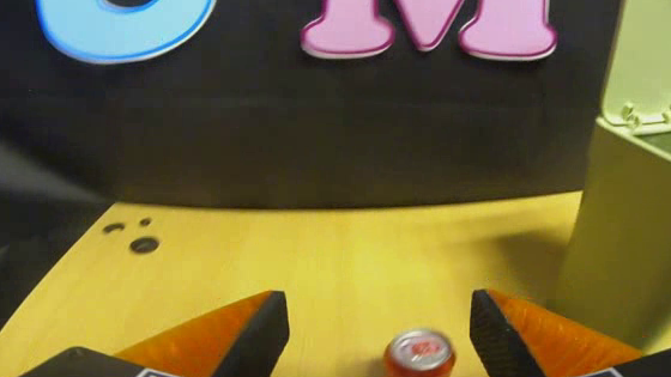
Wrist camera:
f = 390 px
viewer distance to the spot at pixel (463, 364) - 0.37 m
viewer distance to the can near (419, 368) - 0.28 m
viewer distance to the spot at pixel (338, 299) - 0.49 m
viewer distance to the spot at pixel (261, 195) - 0.62 m
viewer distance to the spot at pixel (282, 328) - 0.16 m
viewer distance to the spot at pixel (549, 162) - 0.58 m
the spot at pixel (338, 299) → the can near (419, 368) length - 0.22 m
